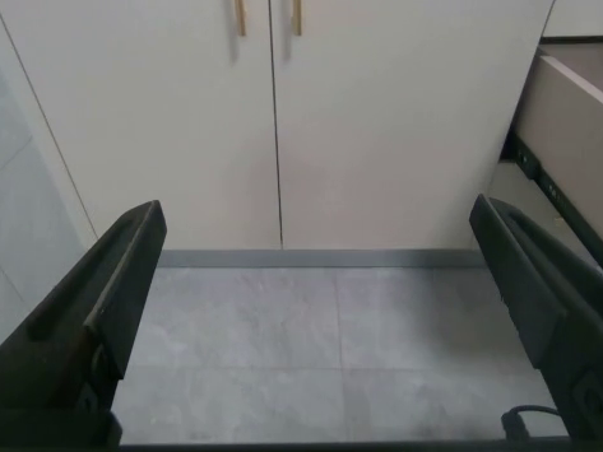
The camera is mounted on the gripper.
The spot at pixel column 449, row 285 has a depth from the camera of 982mm.
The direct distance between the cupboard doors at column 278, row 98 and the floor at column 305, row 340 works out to 490mm.
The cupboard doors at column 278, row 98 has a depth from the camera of 690mm.
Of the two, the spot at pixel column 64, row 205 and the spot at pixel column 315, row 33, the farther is the spot at pixel column 64, row 205.
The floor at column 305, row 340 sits 866mm from the camera.
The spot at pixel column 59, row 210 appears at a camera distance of 792mm.
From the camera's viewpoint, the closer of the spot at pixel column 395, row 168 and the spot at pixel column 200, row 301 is the spot at pixel column 395, row 168.
